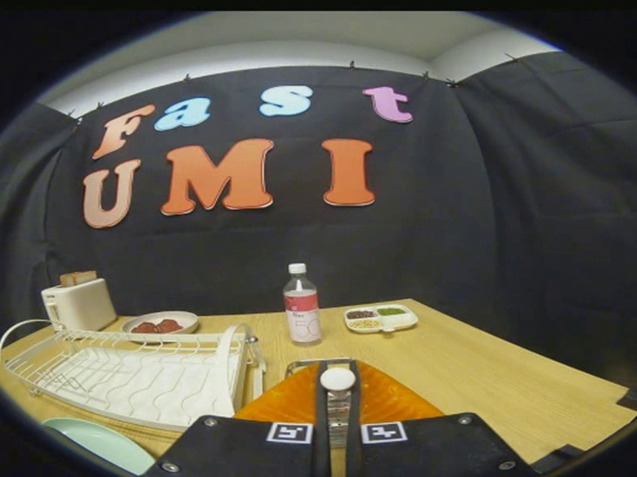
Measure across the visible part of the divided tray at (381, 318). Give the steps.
Real span ≈ 16.5 cm
Edge pixels: (344, 320), (417, 317)
Span in the image = √((417 − 344)² + (320 − 317)²) = 73 px
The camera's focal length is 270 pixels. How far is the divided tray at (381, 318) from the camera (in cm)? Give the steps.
Distance from the camera = focal length × real span ÷ span in the image = 270 × 16.5 ÷ 73 = 61.0 cm
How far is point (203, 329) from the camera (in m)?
0.57
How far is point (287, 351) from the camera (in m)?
0.46
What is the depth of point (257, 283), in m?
0.74
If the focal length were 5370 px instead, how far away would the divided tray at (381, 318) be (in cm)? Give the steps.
Distance from the camera = focal length × real span ÷ span in the image = 5370 × 16.5 ÷ 73 = 1213.8 cm
